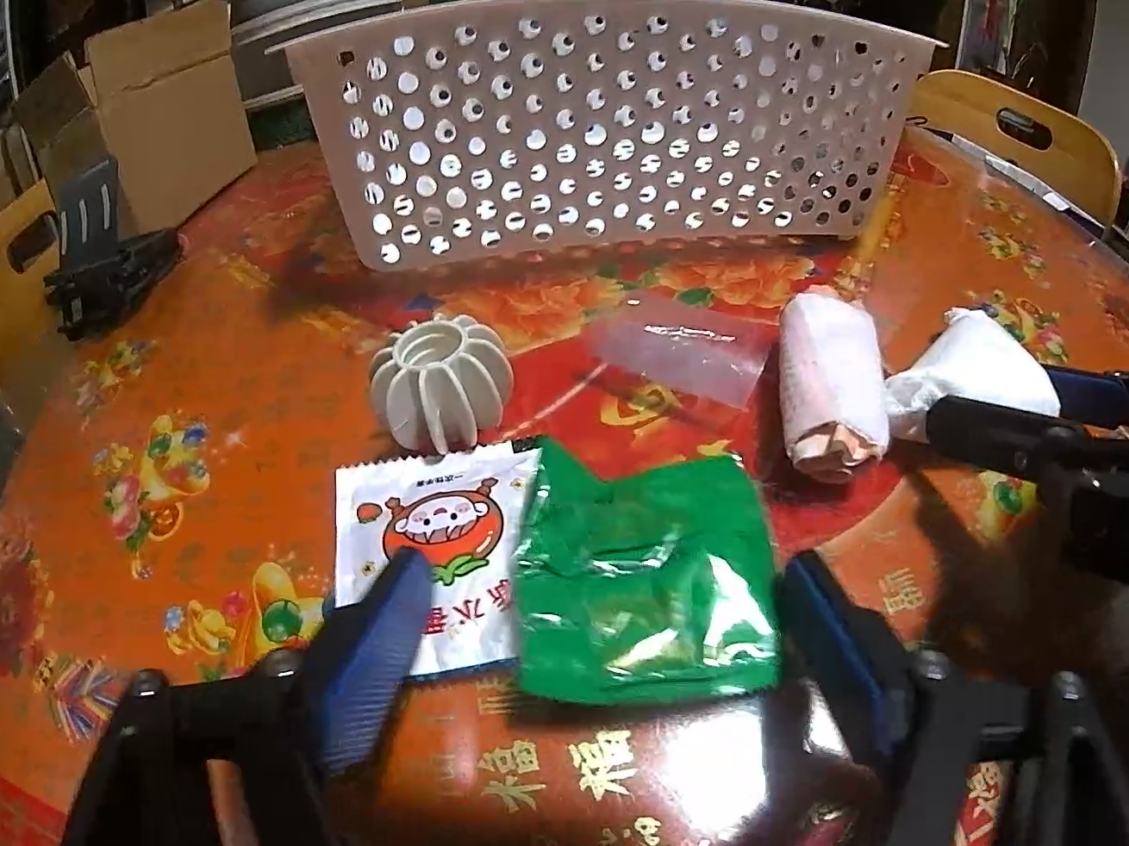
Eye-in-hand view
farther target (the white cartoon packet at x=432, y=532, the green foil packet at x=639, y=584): the white cartoon packet
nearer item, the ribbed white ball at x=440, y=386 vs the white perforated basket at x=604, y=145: the ribbed white ball
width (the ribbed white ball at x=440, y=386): 4 cm
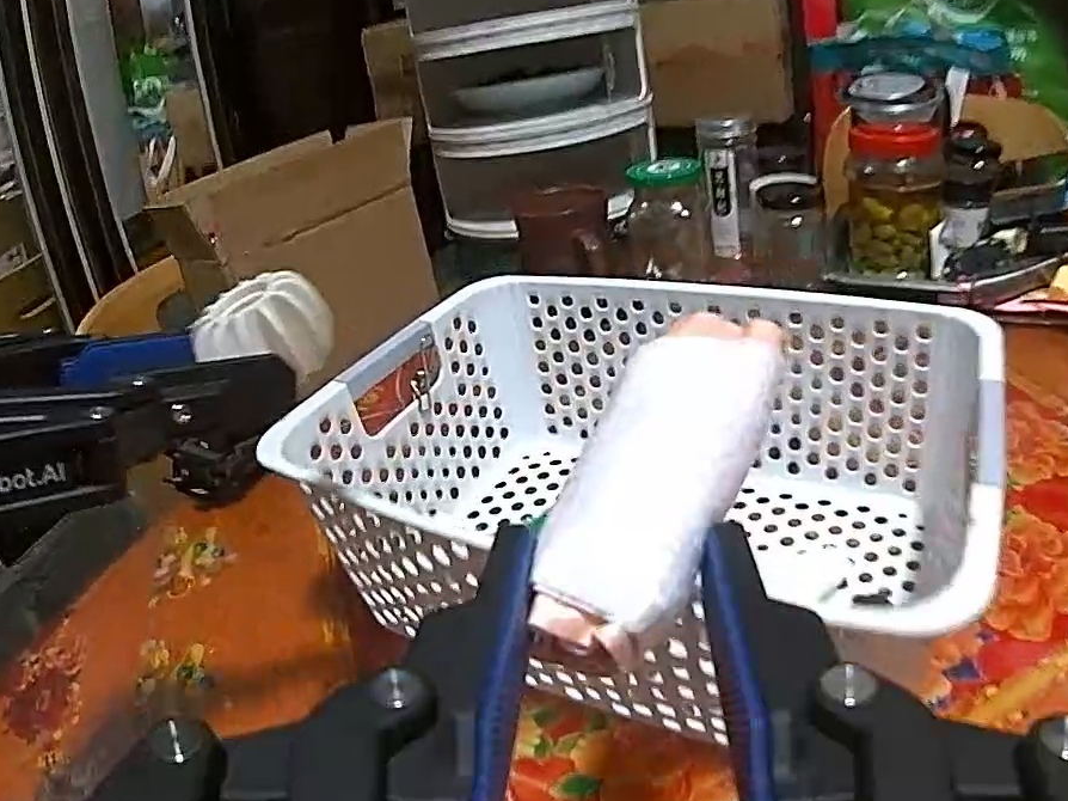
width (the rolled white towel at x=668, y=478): 3 cm
